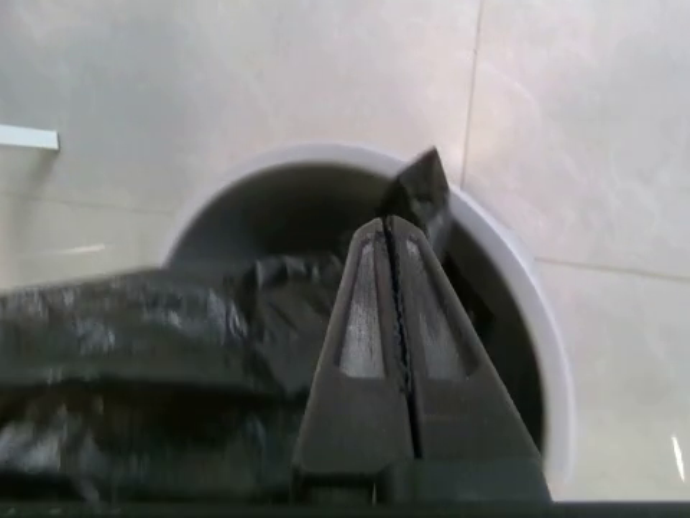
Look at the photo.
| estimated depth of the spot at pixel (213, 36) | 50.0 centimetres |
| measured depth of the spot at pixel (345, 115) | 43.4 centimetres |
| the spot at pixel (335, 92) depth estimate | 43.7 centimetres |
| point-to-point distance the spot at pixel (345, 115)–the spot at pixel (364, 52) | 5.9 centimetres |
